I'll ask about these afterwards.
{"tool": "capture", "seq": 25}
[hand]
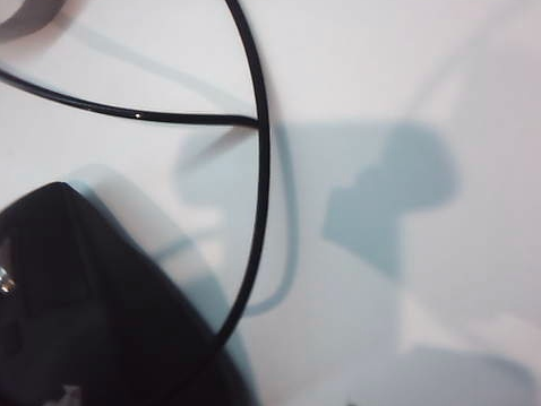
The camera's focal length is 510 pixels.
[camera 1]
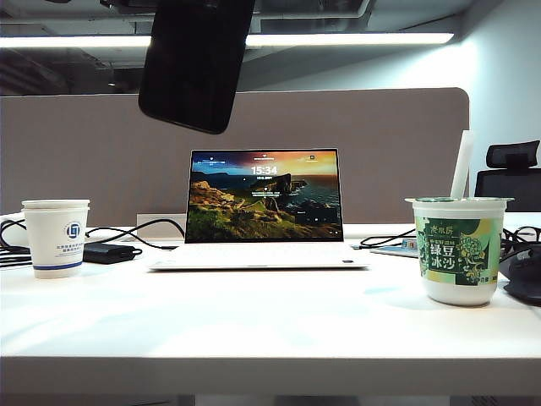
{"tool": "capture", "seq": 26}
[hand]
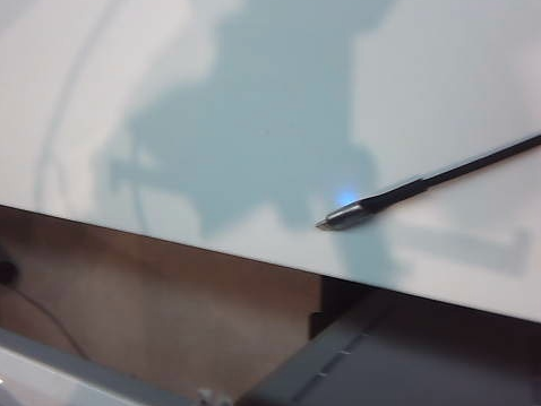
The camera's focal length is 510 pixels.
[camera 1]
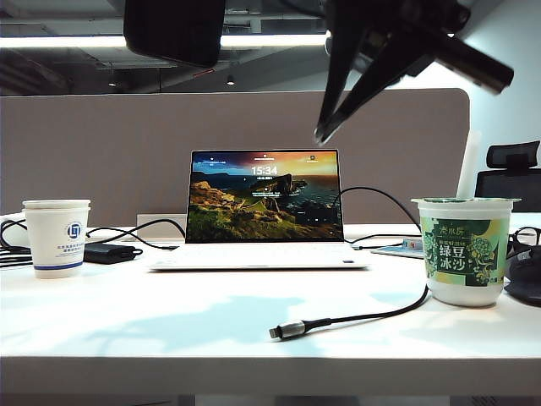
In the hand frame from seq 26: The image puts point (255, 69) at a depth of 9.3 inches.
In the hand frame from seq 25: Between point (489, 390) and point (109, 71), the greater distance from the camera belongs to point (109, 71).
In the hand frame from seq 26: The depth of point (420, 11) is 7.8 inches.
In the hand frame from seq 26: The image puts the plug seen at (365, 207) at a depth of 8.6 inches.
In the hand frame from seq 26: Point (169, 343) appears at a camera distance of 55.5 inches.
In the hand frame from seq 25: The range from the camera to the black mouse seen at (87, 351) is 5.8 inches.
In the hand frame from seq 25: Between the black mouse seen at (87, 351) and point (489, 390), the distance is 4.4 inches.
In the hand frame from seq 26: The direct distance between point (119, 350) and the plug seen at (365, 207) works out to 57.2 inches.
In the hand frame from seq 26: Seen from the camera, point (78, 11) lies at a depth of 10.9 inches.
